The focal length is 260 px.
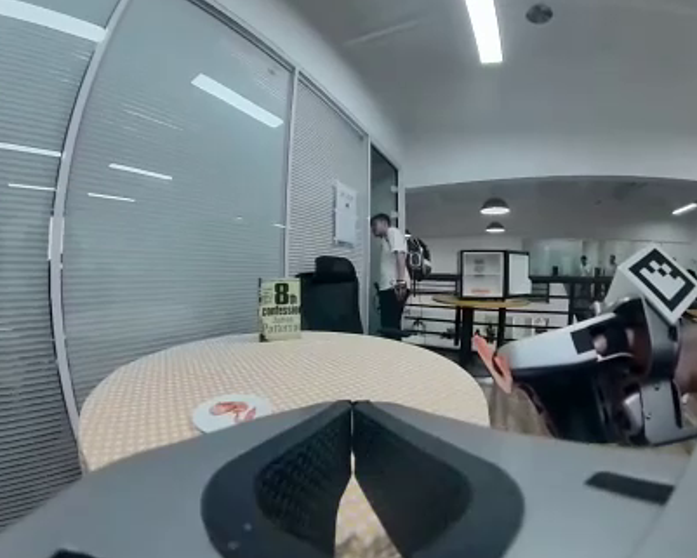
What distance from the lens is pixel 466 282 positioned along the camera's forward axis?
243.1 cm

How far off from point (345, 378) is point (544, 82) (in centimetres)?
362.0

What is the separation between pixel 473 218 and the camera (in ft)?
14.631

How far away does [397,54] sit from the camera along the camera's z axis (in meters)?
2.095

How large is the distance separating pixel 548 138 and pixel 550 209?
68.85 inches

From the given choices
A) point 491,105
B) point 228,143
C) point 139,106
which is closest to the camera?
point 139,106

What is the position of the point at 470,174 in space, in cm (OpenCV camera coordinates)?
(144.4, -123.1, 283.7)

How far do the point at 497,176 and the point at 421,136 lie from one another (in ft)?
3.543

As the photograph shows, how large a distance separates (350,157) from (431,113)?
1684 millimetres

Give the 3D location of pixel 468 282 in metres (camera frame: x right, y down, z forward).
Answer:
(1.162, 0.035, 2.426)

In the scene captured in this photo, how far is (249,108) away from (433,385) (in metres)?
1.509

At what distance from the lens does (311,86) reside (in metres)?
1.632

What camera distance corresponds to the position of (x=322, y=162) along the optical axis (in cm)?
179.2

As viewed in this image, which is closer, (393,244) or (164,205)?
(164,205)

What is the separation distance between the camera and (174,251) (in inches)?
36.88

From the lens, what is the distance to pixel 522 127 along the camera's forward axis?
2.480 meters

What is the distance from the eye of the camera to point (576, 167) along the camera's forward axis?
2.248 meters

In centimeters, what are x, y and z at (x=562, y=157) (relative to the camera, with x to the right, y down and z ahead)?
(239.2, -134.8, 231.4)

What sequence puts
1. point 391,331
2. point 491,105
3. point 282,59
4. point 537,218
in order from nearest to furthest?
point 282,59 < point 391,331 < point 491,105 < point 537,218

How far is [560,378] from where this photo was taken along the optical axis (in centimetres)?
16.8

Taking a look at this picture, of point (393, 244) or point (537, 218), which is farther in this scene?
point (537, 218)

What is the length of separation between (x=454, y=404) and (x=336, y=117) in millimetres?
2168
